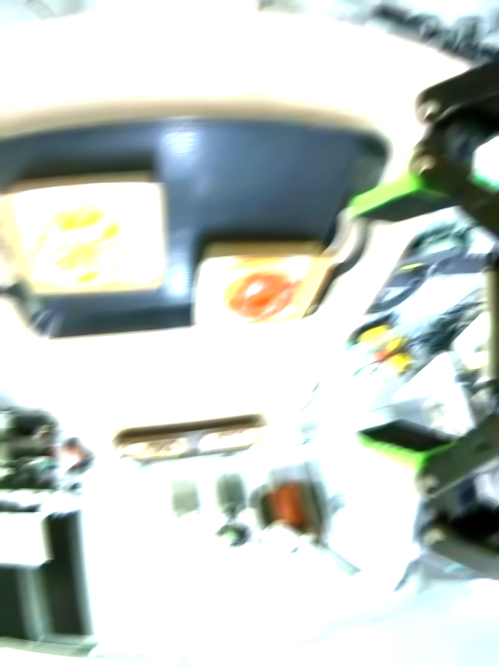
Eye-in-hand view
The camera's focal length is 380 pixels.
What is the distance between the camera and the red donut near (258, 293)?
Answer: The range from the camera to the red donut near (258, 293) is 43.5 centimetres.
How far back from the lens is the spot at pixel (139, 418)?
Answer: The estimated depth of the spot at pixel (139, 418) from the camera is 82.1 centimetres.
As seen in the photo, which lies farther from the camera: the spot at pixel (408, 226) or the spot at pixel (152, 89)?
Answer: In this photo, of the spot at pixel (408, 226) and the spot at pixel (152, 89), the more distant one is the spot at pixel (408, 226).
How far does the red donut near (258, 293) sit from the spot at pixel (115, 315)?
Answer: The actual distance between the spot at pixel (115, 315) and the red donut near (258, 293) is close to 18.6 centimetres.
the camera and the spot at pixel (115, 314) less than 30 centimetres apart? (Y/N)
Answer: N
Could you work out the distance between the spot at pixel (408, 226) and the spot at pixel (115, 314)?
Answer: The Euclidean distance from the spot at pixel (408, 226) to the spot at pixel (115, 314) measures 38.9 centimetres.
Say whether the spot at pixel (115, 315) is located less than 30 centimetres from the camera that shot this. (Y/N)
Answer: N
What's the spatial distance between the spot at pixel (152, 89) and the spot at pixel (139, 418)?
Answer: Straight-line distance, the spot at pixel (152, 89) to the spot at pixel (139, 418): 72.2 centimetres.
